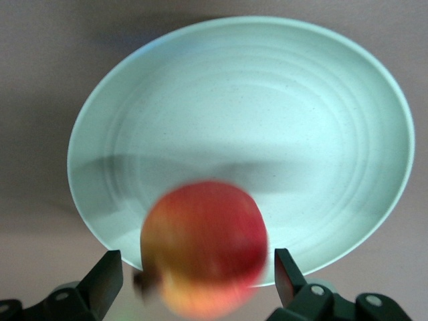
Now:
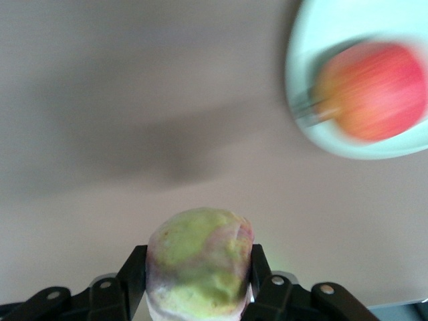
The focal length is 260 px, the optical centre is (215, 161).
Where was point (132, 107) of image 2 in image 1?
out of view
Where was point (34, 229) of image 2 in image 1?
out of view
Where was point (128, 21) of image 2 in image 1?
out of view
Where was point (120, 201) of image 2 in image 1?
out of view
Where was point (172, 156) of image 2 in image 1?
out of view
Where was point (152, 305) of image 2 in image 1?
out of view
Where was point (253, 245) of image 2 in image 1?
on the gripper
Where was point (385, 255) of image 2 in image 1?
out of view
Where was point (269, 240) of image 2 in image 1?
out of view
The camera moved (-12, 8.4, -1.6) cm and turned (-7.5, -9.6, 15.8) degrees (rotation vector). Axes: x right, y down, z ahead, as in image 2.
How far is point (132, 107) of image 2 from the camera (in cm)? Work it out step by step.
In image 1: out of view, so can't triangulate
Depth by eye ~ 23.4 cm
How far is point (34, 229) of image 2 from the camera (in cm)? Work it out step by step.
In image 1: out of view, so can't triangulate
Depth by eye ~ 34.3 cm
